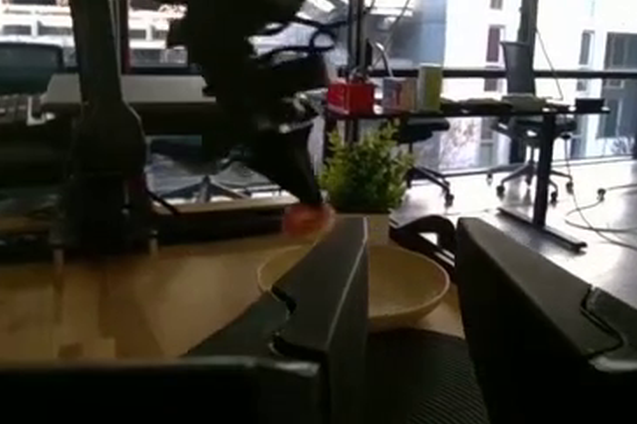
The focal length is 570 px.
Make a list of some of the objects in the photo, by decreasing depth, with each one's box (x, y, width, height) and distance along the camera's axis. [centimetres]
1. black office chair: [486, 42, 91, 161]; 409.4 cm
2. black desk: [325, 100, 280, 152]; 339.3 cm
3. black office chair: [395, 117, 59, 90]; 288.7 cm
4. white plastic container: [416, 63, 26, 49]; 271.2 cm
5. green potted plant: [319, 124, 93, 121]; 67.3 cm
6. beige bowl: [258, 245, 191, 86]; 61.4 cm

